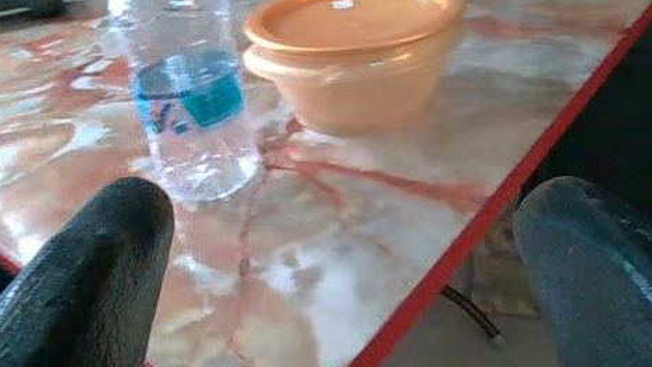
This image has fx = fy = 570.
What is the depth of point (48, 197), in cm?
31.4
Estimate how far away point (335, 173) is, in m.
0.299
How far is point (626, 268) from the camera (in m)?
0.071
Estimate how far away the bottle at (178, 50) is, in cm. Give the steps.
Real size ≈ 4.7 cm
Edge pixels: (129, 60), (233, 39)
Apparent size = √((233 - 129)² + (60 - 39)²) = 106 px
Depth = focal length · real size / apparent size = 570 · 4.7 / 106 = 25.3 cm
